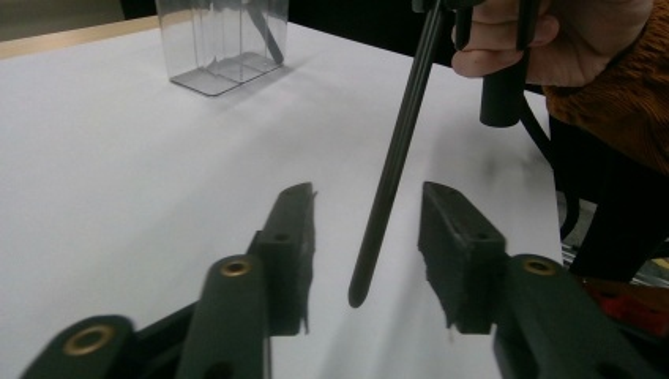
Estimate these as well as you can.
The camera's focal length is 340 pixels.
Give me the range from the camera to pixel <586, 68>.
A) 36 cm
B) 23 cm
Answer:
B
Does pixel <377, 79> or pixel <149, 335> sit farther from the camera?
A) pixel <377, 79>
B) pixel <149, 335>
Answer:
A
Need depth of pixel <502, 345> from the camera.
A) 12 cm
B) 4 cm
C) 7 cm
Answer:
C
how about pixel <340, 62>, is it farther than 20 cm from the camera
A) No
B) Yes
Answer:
B
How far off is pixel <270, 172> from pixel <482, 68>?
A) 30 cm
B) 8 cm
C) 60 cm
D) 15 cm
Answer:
D
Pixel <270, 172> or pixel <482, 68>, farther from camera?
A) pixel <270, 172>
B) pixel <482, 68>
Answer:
A
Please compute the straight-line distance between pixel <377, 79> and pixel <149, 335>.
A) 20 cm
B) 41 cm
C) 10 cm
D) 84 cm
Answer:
B
